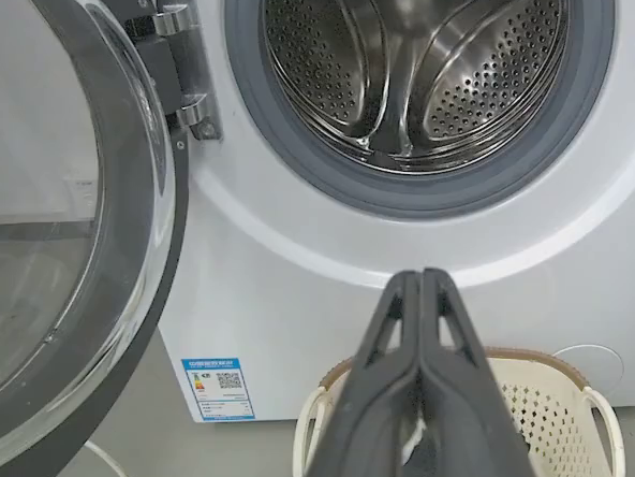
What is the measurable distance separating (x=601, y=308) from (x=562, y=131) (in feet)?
0.688

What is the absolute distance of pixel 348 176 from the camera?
20.95 inches

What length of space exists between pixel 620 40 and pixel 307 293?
392 mm

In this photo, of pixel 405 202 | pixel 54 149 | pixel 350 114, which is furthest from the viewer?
pixel 350 114

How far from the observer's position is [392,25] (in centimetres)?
78.3

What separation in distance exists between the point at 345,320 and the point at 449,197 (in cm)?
18.2

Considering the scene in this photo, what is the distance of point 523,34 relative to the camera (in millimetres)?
758

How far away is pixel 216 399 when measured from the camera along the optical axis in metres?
0.679

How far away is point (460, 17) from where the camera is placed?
0.755 meters

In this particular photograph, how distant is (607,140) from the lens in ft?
1.502

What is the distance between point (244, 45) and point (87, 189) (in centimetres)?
18.3

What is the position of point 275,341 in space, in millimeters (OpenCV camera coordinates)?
(-47, 117, 618)

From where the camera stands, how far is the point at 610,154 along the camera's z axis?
46.3 cm

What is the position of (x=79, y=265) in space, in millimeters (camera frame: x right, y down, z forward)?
(-158, 19, 394)

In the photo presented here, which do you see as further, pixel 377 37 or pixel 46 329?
pixel 377 37

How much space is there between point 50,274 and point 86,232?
0.034m

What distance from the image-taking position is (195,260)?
1.884 feet

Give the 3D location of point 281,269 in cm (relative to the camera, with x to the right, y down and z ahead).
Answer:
(-3.6, 3.3, 56.6)

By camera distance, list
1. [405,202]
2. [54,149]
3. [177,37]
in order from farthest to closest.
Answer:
[405,202] > [177,37] > [54,149]

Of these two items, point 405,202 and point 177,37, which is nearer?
point 177,37

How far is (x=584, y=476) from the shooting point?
18.78 inches

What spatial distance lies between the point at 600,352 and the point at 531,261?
6.42 inches
